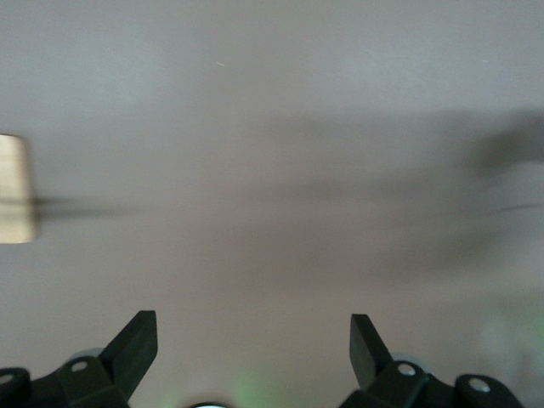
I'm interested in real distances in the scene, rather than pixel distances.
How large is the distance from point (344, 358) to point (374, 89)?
0.519m

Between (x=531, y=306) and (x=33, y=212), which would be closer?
(x=33, y=212)

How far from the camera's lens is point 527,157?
2.000 ft

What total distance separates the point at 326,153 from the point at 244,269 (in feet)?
0.789

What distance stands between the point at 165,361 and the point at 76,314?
175mm

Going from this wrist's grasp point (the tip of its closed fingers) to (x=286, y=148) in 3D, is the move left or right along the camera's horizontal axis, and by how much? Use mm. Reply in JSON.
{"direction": "right", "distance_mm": 30}

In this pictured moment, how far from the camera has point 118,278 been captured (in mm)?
535

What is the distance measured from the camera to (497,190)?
2.030 ft

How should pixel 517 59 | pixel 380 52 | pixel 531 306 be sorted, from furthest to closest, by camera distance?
pixel 531 306 → pixel 517 59 → pixel 380 52

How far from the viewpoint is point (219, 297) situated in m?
0.579

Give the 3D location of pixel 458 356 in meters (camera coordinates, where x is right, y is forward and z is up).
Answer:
(0.414, 0.735, -0.335)

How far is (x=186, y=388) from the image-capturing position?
0.625 m

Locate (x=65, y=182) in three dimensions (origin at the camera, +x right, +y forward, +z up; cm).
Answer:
(-30.6, 47.7, 3.7)

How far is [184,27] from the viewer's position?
1.461 ft

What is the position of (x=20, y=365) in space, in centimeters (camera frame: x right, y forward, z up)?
(-42.6, 55.0, -26.6)

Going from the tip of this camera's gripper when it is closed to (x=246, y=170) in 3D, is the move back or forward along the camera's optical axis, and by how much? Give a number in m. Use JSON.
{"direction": "forward", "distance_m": 0.356}

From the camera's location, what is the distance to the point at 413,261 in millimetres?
632

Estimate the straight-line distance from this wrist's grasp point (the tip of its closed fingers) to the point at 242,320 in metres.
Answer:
0.462

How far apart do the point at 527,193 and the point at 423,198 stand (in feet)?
0.737

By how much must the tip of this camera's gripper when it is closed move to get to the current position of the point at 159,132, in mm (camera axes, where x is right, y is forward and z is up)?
(-158, 315, 172)

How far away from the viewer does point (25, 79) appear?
1.412ft

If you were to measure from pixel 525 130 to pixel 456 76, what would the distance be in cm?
18.2

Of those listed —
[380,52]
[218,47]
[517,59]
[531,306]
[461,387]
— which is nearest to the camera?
[461,387]

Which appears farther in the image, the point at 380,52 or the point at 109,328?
the point at 109,328

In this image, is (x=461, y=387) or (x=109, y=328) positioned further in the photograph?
(x=109, y=328)

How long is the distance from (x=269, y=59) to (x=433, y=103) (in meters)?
0.281

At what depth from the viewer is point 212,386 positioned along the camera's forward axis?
635mm
